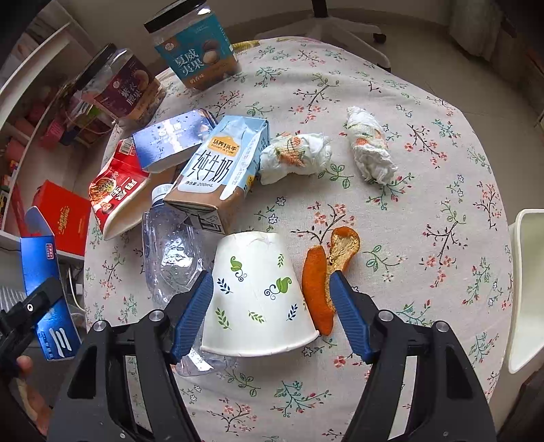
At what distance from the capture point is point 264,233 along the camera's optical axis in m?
0.144

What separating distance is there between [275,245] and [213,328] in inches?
2.75

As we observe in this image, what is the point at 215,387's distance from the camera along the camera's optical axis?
0.158 m

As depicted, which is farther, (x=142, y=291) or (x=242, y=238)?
(x=142, y=291)

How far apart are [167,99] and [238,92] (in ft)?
0.493

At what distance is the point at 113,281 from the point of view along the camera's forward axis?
22.3cm

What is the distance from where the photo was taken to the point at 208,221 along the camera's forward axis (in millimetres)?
151

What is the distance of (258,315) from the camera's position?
118 mm

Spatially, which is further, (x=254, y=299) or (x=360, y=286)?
(x=360, y=286)

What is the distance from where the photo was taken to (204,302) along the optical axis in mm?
100

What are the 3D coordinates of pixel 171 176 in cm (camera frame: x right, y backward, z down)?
(-11.4, -21.3, -5.1)

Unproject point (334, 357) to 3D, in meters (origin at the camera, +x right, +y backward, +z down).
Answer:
(0.052, -0.145, 0.114)

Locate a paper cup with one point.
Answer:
(258, 296)

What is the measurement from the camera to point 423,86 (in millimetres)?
477

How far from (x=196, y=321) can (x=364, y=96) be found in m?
0.276

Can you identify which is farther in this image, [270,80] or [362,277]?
[270,80]

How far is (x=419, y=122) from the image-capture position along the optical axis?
18.1 centimetres

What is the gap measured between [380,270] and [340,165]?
4.07 inches
